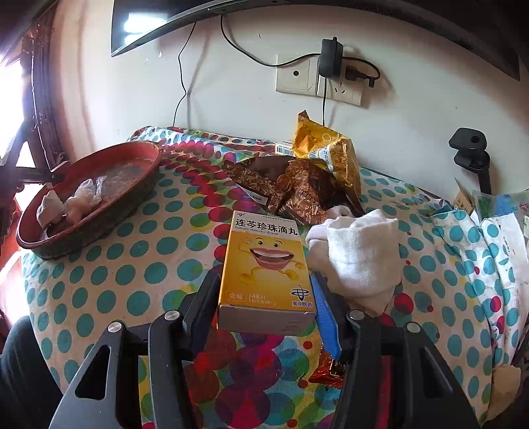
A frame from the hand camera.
The distance of the yellow packet at (329,149) from the small yellow box at (267,295) is about 5.8 in.
A gripper closing on the small yellow box needs an opening of about 1.9 in.
Looking at the yellow packet at (329,149) and the small yellow box, what sits nearer the lens is the small yellow box.
